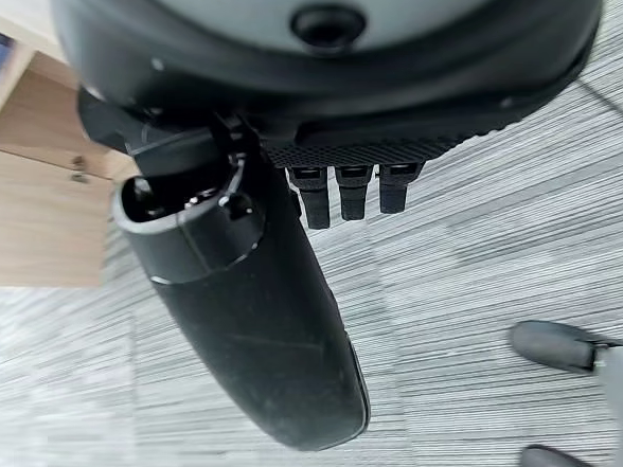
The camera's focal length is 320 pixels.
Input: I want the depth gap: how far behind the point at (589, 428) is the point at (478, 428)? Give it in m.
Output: 0.081
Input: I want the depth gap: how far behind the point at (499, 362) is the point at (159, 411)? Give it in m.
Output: 0.589
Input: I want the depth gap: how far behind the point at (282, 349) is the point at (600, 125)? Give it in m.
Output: 0.417
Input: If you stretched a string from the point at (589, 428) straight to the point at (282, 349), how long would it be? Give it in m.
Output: 0.617
